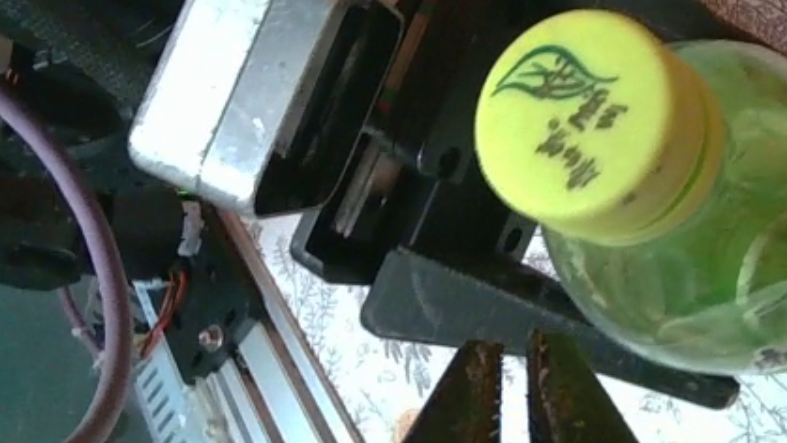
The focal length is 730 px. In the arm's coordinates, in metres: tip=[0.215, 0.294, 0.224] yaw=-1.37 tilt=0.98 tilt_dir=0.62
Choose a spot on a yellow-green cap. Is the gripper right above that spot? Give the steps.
Yellow-green cap: pixel (598, 128)
Going straight down, the gripper lands at: (679, 387)
Error right in the picture ~ 0.018 m, ignoring height (the point only appears left of the landing spot because of the viewpoint)
Error up in the picture ~ 0.027 m
Picture right, in the arm's axes = (cos(yaw), sin(yaw)) = (cos(-1.37), sin(-1.37)) = (0.199, -0.980)
Picture up, in the arm's axes = (-sin(yaw), cos(yaw)) = (0.980, 0.199)
Move = error right * picture right + error up * picture up = 0.018 * (0.199, -0.980) + 0.027 * (0.980, 0.199) = (0.030, -0.012) m
Goal = tip + move = (0.215, 0.294) + (0.030, -0.012) = (0.245, 0.282) m
Length of the move = sqrt(0.030**2 + (-0.012)**2) = 0.032 m
Lined up (within 0.02 m)? 0.032 >= 0.02, so no
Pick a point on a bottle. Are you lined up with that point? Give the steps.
Bottle: pixel (714, 199)
Going straight down, the gripper lands at: (679, 387)
Error right in the picture ~ 0.023 m
Error up in the picture ~ 0.024 m
Picture right, in the arm's axes = (cos(yaw), sin(yaw)) = (cos(-1.37), sin(-1.37)) = (0.199, -0.980)
Picture up, in the arm's axes = (-sin(yaw), cos(yaw)) = (0.980, 0.199)
Move = error right * picture right + error up * picture up = 0.023 * (0.199, -0.980) + 0.024 * (0.980, 0.199) = (0.028, -0.018) m
Goal = tip + move = (0.215, 0.294) + (0.028, -0.018) = (0.243, 0.276) m
Length of the move = sqrt(0.028**2 + (-0.018)**2) = 0.033 m
Lined up (within 0.02 m)? 0.033 >= 0.02, so no
